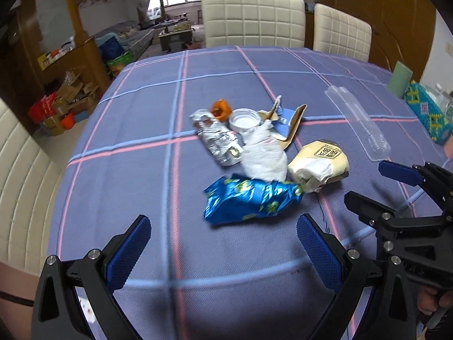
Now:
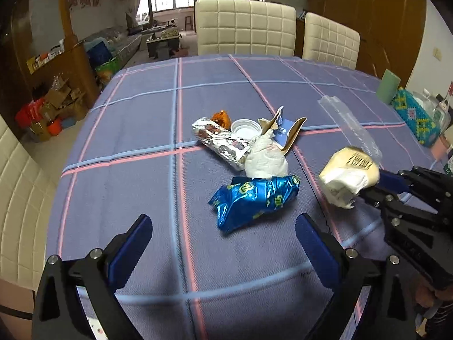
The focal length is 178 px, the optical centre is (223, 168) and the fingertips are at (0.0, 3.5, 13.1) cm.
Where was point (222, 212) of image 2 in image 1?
[213, 204]
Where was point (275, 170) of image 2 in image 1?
[273, 163]
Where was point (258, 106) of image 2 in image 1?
[261, 96]
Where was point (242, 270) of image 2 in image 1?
[229, 263]
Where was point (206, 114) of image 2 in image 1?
[207, 104]
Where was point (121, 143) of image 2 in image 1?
[123, 134]
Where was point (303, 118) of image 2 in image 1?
[303, 105]
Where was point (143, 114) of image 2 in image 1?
[146, 105]
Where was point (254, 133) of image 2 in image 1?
[253, 123]
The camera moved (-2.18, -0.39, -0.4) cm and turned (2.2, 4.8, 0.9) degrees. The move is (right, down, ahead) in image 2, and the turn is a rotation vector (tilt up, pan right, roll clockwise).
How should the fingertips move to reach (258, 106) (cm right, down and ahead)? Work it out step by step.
Match in image 1: (261, 96)
Lens distortion: too large to triangulate
Depth by eye ≈ 27.9 cm
Right of the camera ≈ 5.7 cm
Down from the camera ≈ -10.3 cm
From the fingertips = (right, down, depth) − fingertips = (5.7, -10.3, 27.9) − (0.0, 3.5, 13.1) = (5.7, -13.8, 14.8) cm
Between the fingers? no
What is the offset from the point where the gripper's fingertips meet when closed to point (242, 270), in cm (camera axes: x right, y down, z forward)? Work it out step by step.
Match in image 1: (229, 263)
Lens distortion: too large to triangulate
Depth by eye ≈ 13.4 cm
Right of the camera ≈ 1.6 cm
Down from the camera ≈ 8.7 cm
From the fingertips = (right, down, depth) − fingertips = (1.6, 8.7, 13.4) − (0.0, 3.5, 13.1) = (1.6, 5.2, 0.3) cm
Between the fingers? no
